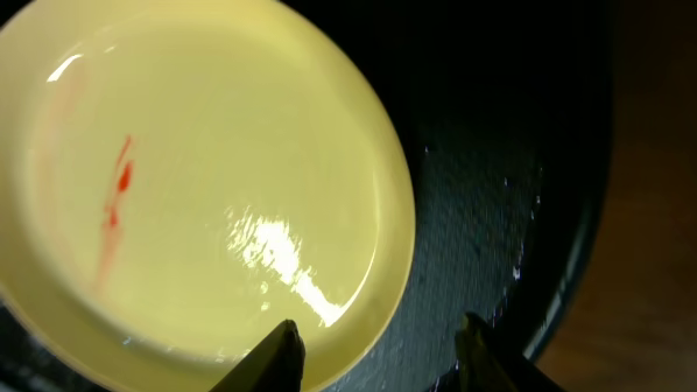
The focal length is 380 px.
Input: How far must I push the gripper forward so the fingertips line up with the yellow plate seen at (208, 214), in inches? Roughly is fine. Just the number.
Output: 3
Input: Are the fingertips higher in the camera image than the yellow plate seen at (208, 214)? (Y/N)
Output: N
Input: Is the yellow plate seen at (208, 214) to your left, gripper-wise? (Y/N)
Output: Y
